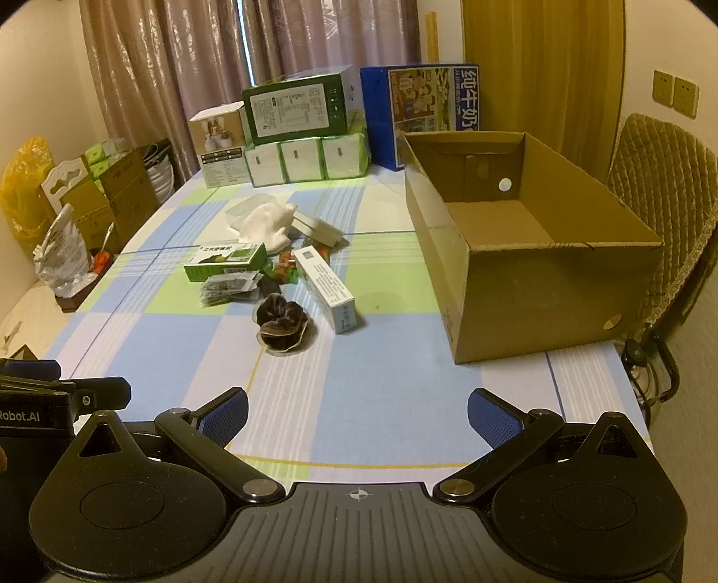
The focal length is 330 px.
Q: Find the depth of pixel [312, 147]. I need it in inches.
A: 24.2
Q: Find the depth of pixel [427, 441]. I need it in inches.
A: 10.3
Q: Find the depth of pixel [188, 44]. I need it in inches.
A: 44.4
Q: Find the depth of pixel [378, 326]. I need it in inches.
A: 14.2
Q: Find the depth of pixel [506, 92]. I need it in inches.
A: 26.4
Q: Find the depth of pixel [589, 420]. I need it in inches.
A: 9.6
